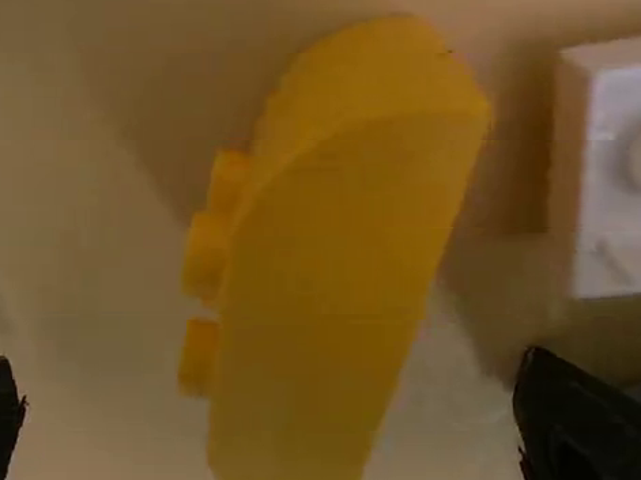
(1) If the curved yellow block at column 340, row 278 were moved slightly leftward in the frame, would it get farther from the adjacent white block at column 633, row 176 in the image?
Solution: yes
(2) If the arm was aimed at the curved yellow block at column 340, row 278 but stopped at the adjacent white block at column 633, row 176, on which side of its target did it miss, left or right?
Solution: right
